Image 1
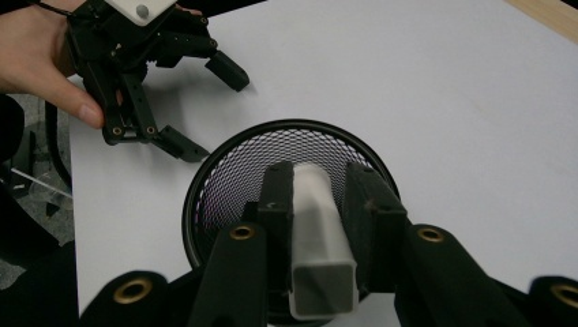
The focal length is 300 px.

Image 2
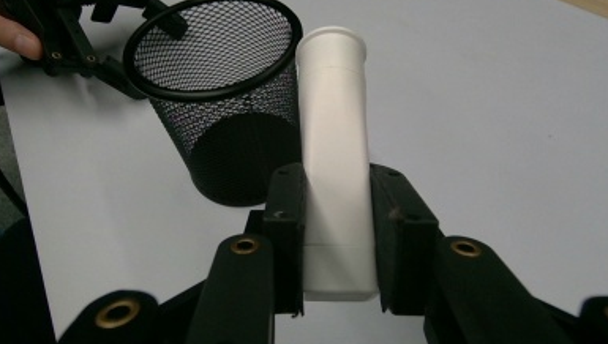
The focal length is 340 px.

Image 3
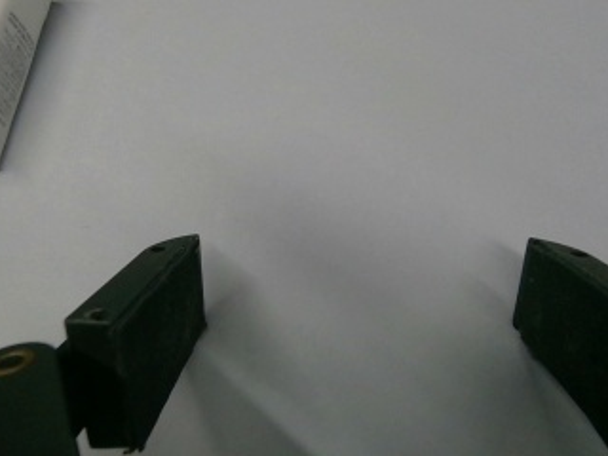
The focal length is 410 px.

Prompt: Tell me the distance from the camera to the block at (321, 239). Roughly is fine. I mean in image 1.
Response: about 9 cm

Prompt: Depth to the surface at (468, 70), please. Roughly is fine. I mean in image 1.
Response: about 30 cm

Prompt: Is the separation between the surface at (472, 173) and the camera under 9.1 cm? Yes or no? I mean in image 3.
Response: no

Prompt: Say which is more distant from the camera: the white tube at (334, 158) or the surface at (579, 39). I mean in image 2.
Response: the surface at (579, 39)

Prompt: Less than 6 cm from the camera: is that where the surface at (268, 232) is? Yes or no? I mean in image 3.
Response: no

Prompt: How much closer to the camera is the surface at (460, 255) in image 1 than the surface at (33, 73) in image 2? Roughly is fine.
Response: 27 cm

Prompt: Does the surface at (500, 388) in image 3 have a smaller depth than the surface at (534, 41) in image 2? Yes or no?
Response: yes

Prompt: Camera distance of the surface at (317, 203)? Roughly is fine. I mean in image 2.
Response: about 9 cm

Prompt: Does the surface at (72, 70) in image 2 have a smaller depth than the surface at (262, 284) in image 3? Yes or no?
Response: no

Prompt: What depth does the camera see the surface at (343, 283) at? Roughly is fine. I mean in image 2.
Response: about 8 cm

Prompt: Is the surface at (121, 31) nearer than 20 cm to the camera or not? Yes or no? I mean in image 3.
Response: yes

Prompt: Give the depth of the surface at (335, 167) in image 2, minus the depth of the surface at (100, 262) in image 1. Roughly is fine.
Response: -12 cm

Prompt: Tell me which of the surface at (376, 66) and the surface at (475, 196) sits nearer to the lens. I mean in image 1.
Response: the surface at (475, 196)

